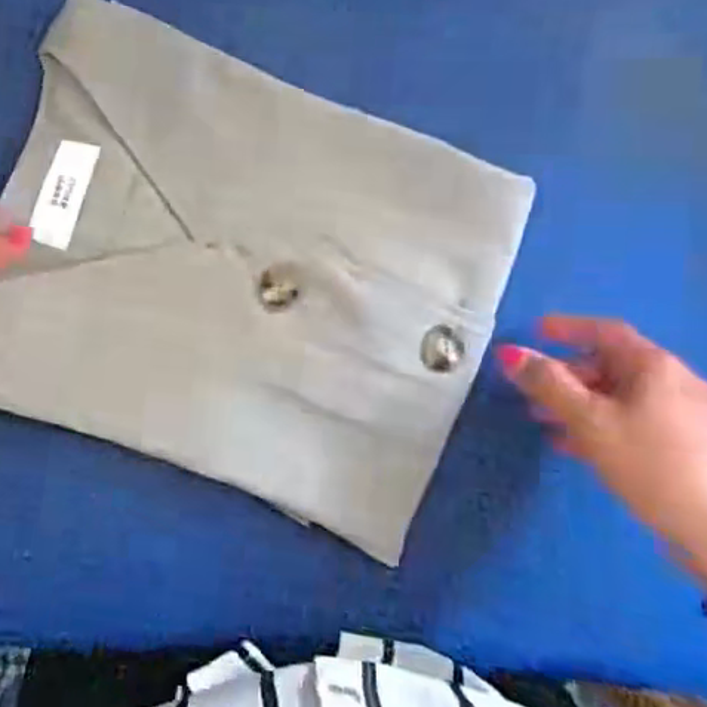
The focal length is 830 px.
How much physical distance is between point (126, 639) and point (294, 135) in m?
0.29

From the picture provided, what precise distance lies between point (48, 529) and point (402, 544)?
0.628 ft

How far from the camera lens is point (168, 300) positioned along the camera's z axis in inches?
18.03

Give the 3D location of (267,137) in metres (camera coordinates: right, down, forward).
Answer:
(-0.049, -0.124, 0.461)

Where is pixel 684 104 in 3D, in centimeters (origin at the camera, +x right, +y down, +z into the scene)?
(20.9, -16.5, 56.7)

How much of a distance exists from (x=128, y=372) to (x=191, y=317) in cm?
4.7

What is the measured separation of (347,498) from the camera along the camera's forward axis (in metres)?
0.49

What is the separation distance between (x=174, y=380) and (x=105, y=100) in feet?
0.54

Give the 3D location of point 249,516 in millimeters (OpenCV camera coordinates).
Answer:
(-61, 88, 478)

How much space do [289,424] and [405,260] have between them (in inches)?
4.50

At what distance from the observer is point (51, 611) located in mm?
432

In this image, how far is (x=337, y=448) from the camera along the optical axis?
1.601ft

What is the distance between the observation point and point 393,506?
19.26 inches

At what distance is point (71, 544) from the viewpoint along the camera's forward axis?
0.44 m

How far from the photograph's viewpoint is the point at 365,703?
13.20 inches

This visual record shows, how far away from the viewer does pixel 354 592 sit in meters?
0.48

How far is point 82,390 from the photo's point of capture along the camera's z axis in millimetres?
445

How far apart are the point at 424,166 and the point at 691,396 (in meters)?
0.17
